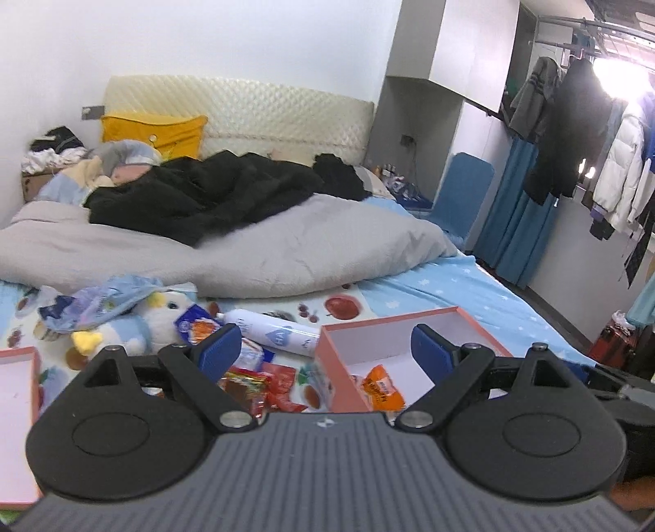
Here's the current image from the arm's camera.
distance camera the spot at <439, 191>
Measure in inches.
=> 79.9
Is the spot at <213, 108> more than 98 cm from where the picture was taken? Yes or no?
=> Yes
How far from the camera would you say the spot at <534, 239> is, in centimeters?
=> 206.4
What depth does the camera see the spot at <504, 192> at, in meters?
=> 2.277
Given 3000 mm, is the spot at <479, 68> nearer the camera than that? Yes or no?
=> Yes
